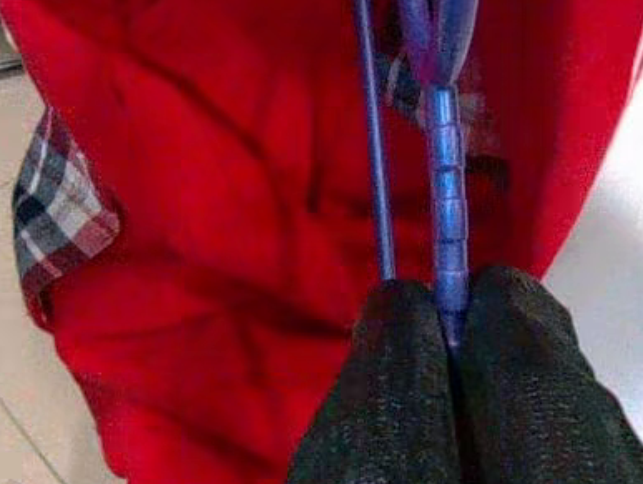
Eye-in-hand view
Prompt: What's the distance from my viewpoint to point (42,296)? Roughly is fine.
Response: 262 millimetres

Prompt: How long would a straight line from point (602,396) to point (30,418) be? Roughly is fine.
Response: 1037 millimetres

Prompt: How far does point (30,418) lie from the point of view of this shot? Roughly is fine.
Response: 982 millimetres

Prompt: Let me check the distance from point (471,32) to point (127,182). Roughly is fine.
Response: 158 millimetres

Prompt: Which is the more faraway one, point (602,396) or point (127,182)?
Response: Point (127,182)

